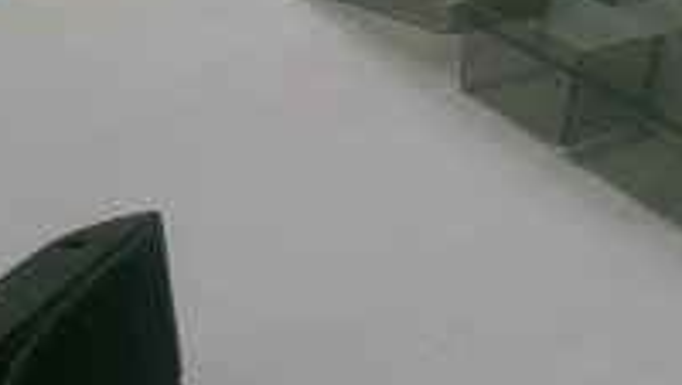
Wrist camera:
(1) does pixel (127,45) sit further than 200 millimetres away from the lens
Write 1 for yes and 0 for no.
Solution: 1
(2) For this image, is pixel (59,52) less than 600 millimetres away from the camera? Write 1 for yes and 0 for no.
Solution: 1
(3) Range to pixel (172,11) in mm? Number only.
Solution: 377
